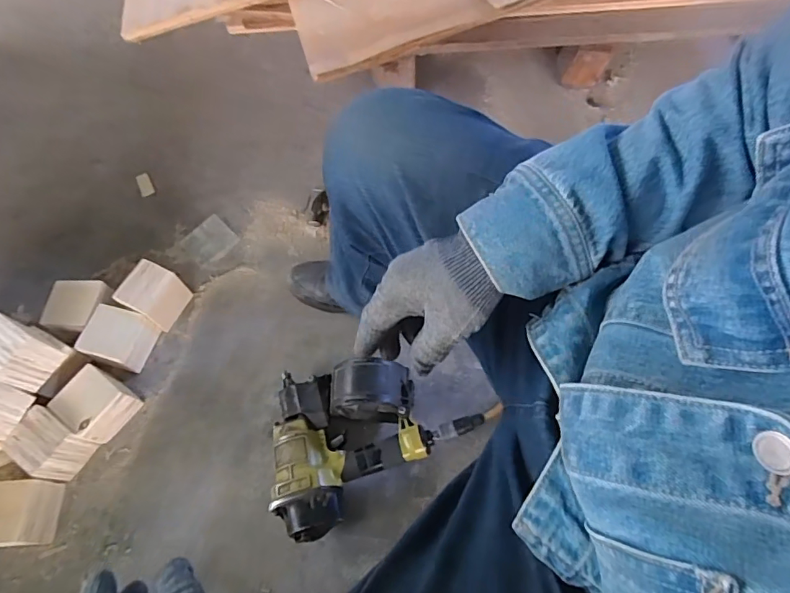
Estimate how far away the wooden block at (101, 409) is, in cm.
87.6
